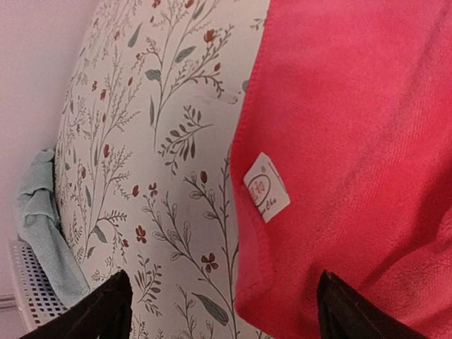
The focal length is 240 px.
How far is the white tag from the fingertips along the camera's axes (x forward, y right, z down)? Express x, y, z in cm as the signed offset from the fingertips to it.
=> (3.5, 2.1, -4.4)
